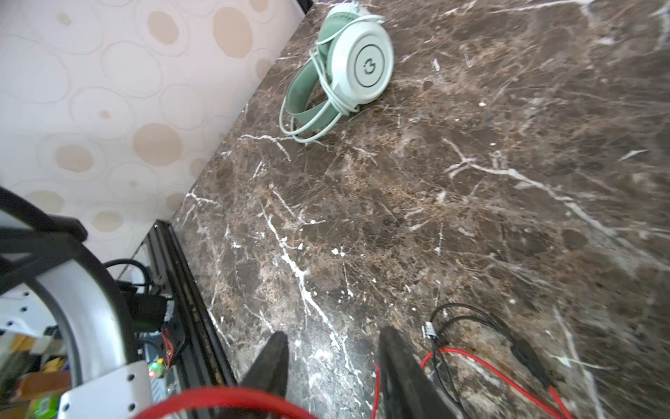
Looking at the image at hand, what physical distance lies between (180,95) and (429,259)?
2.240 feet

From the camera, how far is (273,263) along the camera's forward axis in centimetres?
37.2

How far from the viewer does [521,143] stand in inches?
9.78

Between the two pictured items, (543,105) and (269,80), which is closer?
(543,105)

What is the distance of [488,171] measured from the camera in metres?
0.26

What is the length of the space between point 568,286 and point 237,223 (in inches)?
18.39

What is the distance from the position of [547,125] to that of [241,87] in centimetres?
70.4

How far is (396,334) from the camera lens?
0.09 metres

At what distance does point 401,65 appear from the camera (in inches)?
15.16

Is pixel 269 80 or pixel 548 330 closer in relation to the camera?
pixel 548 330

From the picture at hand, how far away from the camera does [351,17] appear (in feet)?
1.15

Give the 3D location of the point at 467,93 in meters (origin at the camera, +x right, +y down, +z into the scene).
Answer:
(0.171, -0.136, 0.304)

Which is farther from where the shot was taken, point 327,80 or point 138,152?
point 138,152

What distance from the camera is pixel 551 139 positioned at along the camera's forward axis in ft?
0.77

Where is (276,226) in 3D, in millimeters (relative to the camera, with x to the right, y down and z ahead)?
(-100, 32, 401)

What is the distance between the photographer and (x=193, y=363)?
1.257 feet

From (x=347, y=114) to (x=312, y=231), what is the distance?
0.592 ft

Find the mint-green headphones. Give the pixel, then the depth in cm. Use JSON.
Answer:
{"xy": [348, 68], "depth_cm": 32.8}
